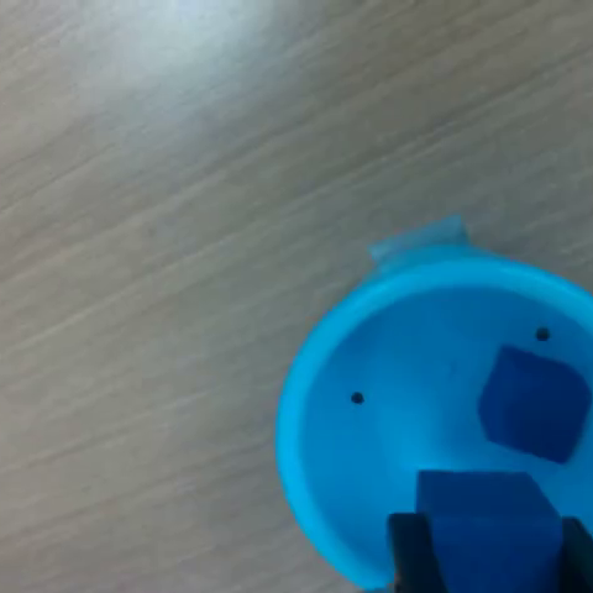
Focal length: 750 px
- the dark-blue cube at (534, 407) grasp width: 3 centimetres
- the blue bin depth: 26 centimetres
